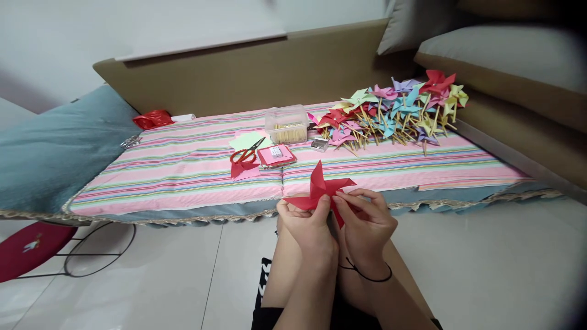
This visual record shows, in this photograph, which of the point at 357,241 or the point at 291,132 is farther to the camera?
the point at 291,132

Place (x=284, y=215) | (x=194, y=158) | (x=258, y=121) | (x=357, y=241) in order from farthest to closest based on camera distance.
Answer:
(x=258, y=121) > (x=194, y=158) > (x=284, y=215) > (x=357, y=241)

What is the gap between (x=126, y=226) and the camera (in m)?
0.921

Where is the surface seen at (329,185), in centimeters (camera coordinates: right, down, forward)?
(6.3, 3.9, 21.9)

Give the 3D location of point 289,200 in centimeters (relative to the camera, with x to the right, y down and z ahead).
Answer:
(0.3, 7.1, 23.0)

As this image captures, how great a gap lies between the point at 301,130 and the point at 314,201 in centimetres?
51.3

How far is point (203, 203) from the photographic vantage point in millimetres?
503

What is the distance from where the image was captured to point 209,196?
48.7 centimetres

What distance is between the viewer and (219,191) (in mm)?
478

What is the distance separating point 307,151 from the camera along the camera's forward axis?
556mm

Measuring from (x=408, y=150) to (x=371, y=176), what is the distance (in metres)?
0.212

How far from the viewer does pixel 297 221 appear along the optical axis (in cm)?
21.2

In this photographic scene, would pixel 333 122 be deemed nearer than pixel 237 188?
No

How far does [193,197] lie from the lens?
1.620ft

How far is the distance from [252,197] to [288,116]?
58.4 centimetres

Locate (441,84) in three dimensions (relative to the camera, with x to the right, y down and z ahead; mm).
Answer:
(477, -332, 454)

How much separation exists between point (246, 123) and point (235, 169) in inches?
14.63

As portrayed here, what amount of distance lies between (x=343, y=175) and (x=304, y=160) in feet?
0.481

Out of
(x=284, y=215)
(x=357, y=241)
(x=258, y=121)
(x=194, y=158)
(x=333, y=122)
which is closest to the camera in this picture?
(x=357, y=241)

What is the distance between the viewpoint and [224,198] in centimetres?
48.7

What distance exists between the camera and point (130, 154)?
70.8cm

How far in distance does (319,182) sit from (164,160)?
2.394ft

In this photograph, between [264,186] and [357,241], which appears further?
[264,186]
